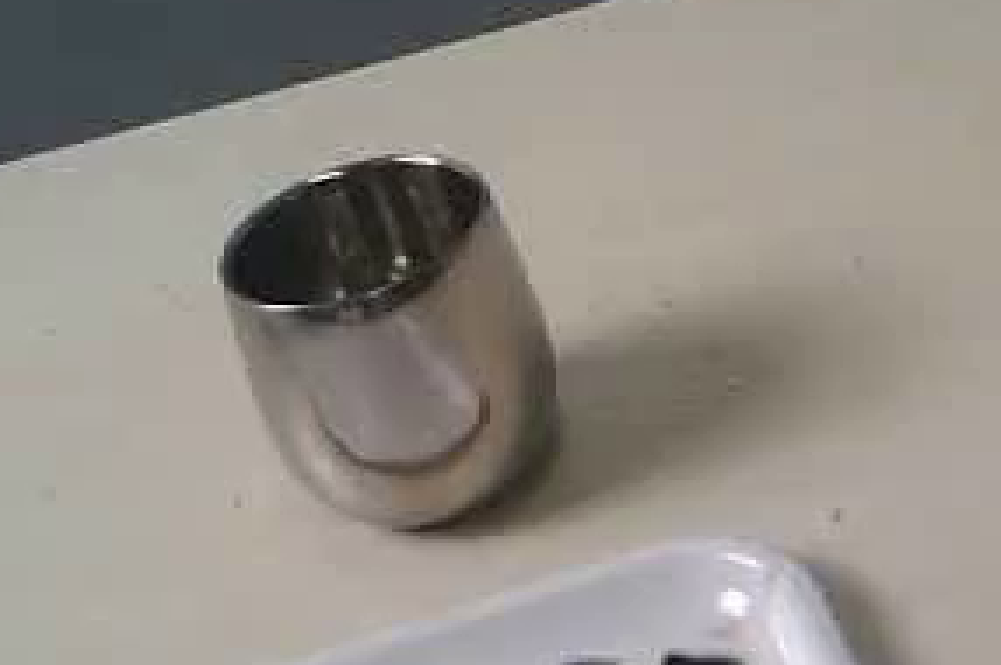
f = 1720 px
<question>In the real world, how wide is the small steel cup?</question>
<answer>6.9 cm</answer>
